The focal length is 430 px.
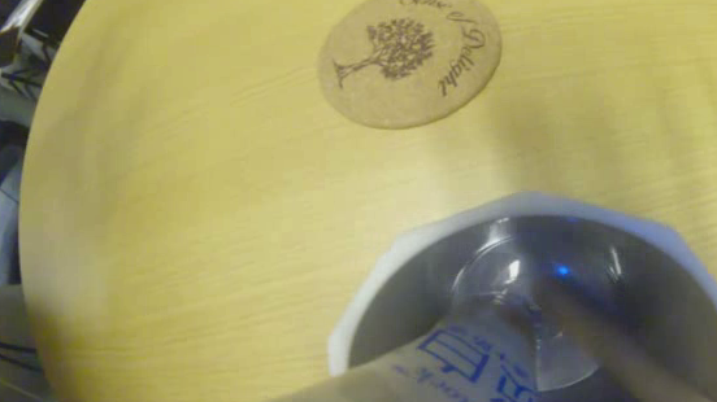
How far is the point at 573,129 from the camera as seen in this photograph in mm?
166

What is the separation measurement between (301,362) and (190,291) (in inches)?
3.24

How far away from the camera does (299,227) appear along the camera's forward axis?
20.3cm

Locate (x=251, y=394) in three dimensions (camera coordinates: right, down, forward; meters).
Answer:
(-0.068, 0.110, 0.199)

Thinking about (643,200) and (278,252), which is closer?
(643,200)

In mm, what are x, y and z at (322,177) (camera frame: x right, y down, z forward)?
(-18, -13, 204)

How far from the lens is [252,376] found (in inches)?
7.87

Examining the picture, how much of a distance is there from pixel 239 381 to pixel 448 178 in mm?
163

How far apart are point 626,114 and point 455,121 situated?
0.081 meters

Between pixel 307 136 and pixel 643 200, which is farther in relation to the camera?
pixel 307 136

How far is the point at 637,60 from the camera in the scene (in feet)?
0.528

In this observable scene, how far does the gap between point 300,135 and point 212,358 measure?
0.142 m

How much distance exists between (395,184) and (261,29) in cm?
15.5

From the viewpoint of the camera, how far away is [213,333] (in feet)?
0.696

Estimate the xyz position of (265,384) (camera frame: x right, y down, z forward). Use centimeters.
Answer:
(-5.8, 10.2, 19.7)

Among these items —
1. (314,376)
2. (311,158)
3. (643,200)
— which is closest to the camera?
(643,200)

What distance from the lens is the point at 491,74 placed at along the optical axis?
0.184 m

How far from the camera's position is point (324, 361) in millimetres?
187

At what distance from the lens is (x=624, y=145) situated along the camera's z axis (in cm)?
15.6

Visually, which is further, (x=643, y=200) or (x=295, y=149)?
(x=295, y=149)

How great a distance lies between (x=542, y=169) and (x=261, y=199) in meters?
0.139

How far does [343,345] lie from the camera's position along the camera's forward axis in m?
0.079

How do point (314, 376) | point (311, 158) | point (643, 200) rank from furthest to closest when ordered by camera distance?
point (311, 158) → point (314, 376) → point (643, 200)
